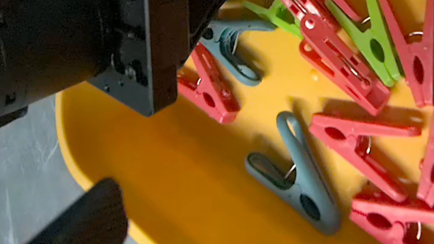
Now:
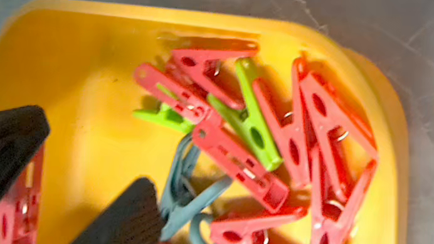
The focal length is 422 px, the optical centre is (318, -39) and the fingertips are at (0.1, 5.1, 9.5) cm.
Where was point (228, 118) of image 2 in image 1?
[345, 26]
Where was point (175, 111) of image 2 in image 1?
[288, 10]
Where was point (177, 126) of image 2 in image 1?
[286, 25]
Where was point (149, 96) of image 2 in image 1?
out of view
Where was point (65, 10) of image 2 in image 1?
out of view
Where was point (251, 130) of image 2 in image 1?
[371, 41]
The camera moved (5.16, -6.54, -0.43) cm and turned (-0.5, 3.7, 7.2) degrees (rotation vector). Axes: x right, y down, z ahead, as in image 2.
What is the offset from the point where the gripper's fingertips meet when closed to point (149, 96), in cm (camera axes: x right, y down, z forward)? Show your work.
Same point in image 1: out of view, so can't triangulate
Depth ≈ 26.3 cm
Right of the camera ≈ -10.6 cm
Down from the camera ≈ 7.9 cm
From the fingertips = (right, down, depth) − fingertips = (-10.6, 7.9, 26.3) − (0.1, 5.1, 9.5) = (-10.7, 2.8, 16.8) cm
Between the fingers? no
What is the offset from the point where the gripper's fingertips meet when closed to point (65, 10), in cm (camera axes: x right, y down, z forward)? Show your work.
Same point in image 1: out of view, so can't triangulate
Depth ≈ 22.2 cm
Right of the camera = (x − centre x) × depth / focal length = (65 − 318) × 22.2 / 422 = -13.3 cm
Down from the camera = (y − centre y) × depth / focal length = (10 − (-39)) × 22.2 / 422 = 2.6 cm
From the fingertips = (right, down, depth) − fingertips = (-13.3, 2.6, 22.2) − (0.1, 5.1, 9.5) = (-13.4, -2.5, 12.7) cm
Between the fingers? no
